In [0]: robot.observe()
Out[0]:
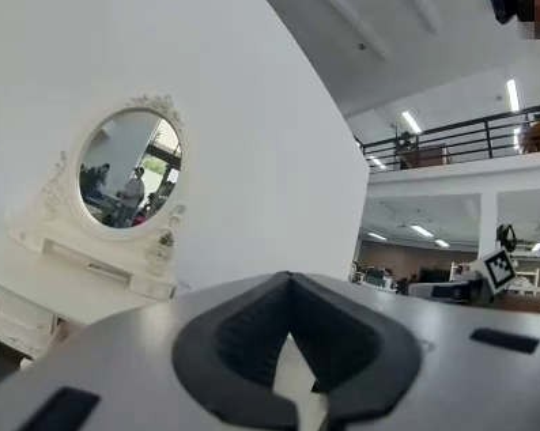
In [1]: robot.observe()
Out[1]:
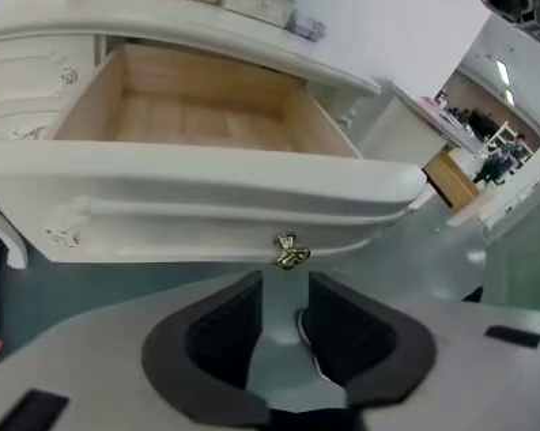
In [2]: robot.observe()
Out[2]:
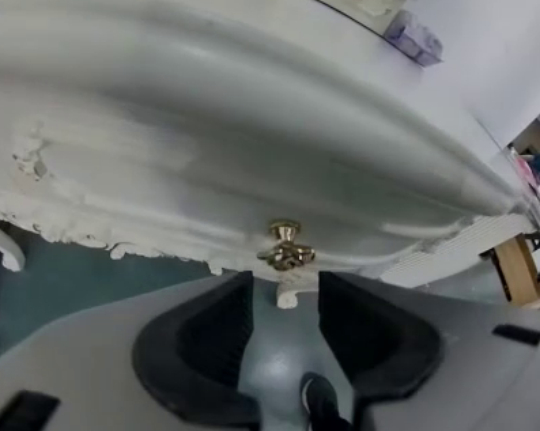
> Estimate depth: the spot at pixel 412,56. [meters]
Somewhere near 0.23 m.
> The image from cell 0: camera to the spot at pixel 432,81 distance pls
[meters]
The depth is 3.19 m.
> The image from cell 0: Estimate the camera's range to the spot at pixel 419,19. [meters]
Somewhere near 2.42 m.
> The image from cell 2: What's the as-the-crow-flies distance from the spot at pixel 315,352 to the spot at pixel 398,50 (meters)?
0.88 m
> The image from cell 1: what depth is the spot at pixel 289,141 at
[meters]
Depth: 0.33 m.
